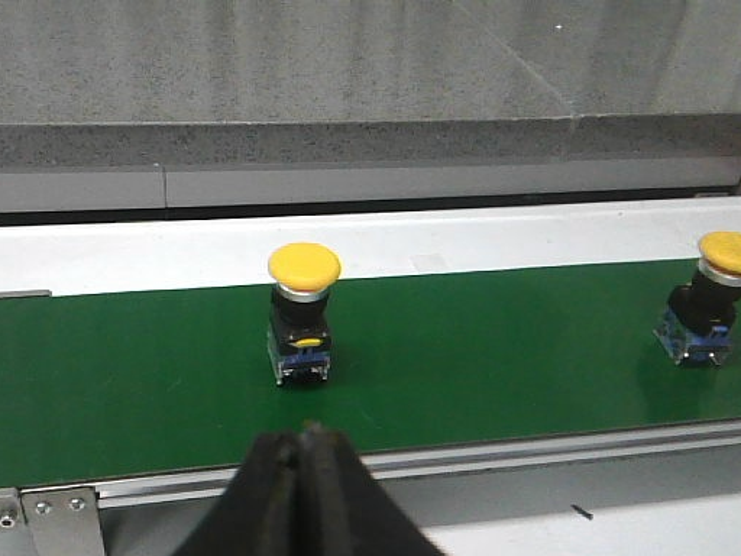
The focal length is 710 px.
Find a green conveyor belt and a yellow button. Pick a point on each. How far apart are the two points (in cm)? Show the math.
Green conveyor belt: at (42, 390), depth ≈ 38.7 cm
Yellow button: at (303, 267), depth ≈ 37.0 cm
Gap across the image ≈ 15.6 cm
Depth gap = 38.7 - 37.0 = 1.7 cm
Straight-line distance = √(gap across the image² + depth gap²) = √(15.6² + 1.7²) = 15.7 cm
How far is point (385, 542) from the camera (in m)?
0.081
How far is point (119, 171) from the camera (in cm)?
62.1
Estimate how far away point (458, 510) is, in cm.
42.7
